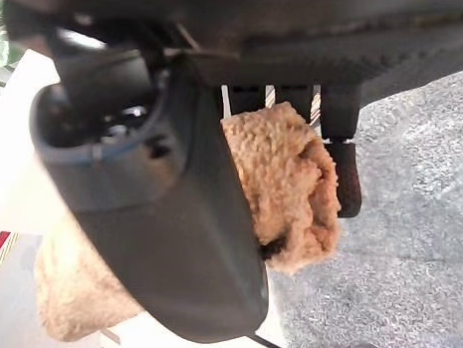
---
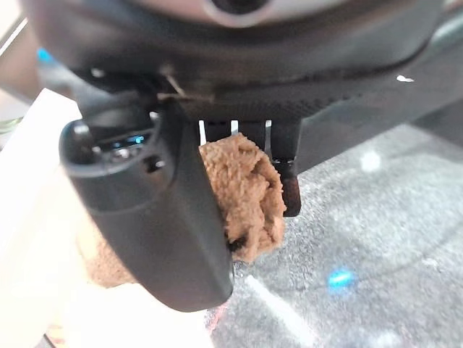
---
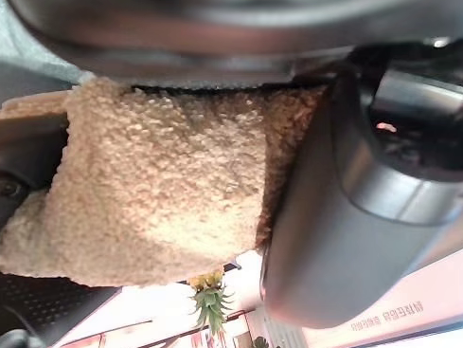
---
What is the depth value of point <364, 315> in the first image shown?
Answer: Around 44.3 centimetres
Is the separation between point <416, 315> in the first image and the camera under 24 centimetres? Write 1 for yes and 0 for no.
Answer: 0
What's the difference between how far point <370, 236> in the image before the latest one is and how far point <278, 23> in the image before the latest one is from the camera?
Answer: Around 39.2 centimetres
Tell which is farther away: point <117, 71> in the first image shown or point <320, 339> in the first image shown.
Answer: Point <320, 339> in the first image shown
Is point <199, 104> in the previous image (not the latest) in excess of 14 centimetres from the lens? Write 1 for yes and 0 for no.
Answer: 0
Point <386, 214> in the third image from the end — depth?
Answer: Around 46.9 centimetres
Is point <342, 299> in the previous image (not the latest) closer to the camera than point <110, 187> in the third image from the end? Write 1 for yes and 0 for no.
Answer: 0
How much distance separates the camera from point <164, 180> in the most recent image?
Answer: Around 7.9 centimetres
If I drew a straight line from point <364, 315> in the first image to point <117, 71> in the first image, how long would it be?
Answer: Around 50.4 centimetres
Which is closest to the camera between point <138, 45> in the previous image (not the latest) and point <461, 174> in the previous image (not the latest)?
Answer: Point <138, 45> in the previous image (not the latest)
